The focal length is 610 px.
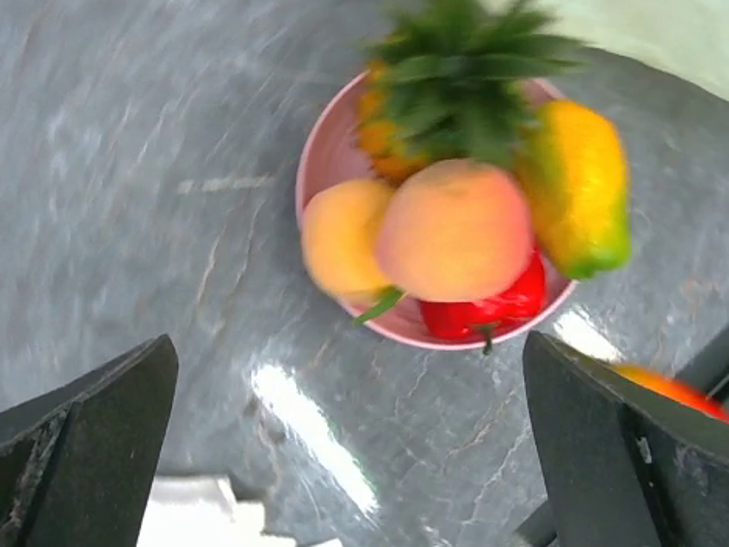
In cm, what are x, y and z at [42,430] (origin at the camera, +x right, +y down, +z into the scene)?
(-4.7, 2.3, 8.7)

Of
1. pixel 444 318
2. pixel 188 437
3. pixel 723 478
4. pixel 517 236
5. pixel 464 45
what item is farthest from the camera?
pixel 188 437

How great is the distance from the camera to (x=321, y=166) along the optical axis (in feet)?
1.338

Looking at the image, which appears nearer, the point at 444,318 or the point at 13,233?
the point at 444,318

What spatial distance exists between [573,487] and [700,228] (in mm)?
380

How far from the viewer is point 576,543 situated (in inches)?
4.51

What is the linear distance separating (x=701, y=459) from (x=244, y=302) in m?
0.365

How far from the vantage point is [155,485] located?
15.56 inches

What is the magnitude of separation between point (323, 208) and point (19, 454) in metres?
0.286

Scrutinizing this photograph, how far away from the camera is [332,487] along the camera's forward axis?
41.5cm

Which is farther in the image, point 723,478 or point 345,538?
point 345,538

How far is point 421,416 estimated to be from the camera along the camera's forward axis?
1.376 ft

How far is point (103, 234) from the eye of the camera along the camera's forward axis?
0.416m

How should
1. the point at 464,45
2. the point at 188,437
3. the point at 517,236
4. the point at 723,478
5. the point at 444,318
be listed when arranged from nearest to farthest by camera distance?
the point at 723,478, the point at 464,45, the point at 517,236, the point at 444,318, the point at 188,437

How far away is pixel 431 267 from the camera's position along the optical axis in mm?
288

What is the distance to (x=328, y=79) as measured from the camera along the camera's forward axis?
0.427 m

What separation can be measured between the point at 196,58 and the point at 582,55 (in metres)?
0.274

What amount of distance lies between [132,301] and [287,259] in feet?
0.363

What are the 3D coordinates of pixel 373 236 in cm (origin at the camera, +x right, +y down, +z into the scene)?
(0.5, -2.1, 34.0)

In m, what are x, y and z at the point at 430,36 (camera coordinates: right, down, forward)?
(0.028, -0.101, 0.258)

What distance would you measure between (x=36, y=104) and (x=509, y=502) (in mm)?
430

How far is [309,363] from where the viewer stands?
0.418m
